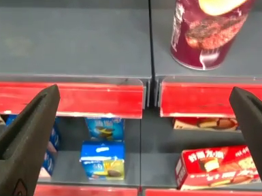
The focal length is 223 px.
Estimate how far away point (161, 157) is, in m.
0.618
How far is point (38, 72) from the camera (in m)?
0.259
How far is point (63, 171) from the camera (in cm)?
58.5
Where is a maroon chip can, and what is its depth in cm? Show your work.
Pixel: (213, 18)
Edges: (173, 17), (243, 24)
Size in pixels = √((243 - 173)² + (24 - 17)²) = 70 px
True size ≈ 6.7 cm
Distance = focal length × true size / size in pixels = 223 × 6.7 / 70 = 21.3 cm
